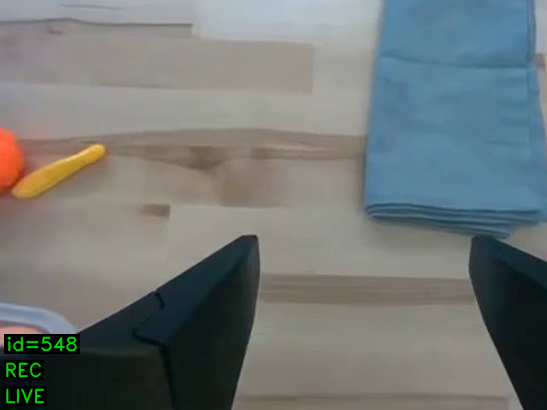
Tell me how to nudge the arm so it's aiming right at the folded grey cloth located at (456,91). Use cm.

7.8 right, 0.6 up

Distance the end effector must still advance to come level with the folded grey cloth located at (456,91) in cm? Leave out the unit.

22.7

